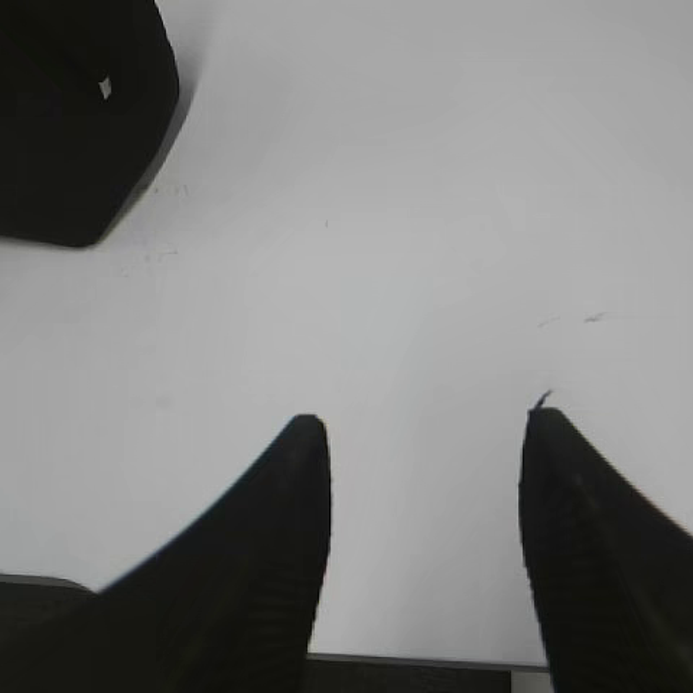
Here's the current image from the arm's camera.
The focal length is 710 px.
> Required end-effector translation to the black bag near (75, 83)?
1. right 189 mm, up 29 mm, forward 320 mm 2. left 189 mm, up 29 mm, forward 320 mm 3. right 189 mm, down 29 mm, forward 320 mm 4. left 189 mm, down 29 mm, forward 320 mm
2. left 189 mm, up 29 mm, forward 320 mm
